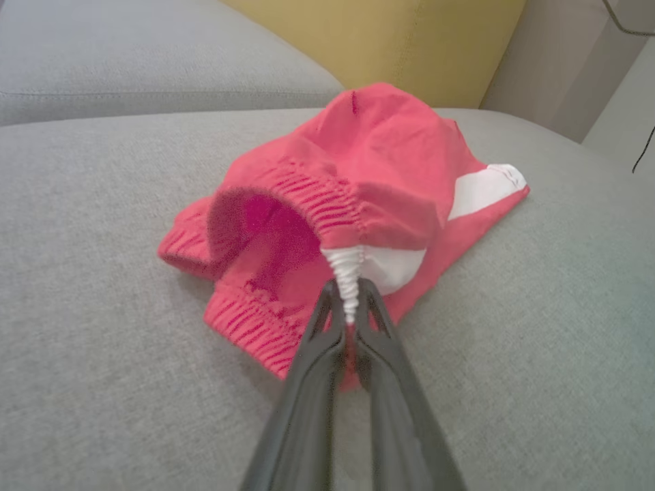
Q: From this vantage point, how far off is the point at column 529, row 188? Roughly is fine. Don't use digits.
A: thirty centimetres
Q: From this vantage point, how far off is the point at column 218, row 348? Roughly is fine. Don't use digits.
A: fifteen centimetres
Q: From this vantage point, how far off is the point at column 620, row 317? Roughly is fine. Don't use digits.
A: twenty-two centimetres
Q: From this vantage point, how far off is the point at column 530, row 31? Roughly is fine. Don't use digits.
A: sixty centimetres
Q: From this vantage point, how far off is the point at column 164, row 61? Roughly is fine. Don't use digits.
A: forty-seven centimetres
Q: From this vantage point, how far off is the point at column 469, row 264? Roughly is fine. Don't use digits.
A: twenty-two centimetres
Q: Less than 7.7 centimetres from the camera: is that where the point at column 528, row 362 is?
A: nope
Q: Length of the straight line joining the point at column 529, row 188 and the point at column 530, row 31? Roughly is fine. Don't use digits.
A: fifty-two centimetres
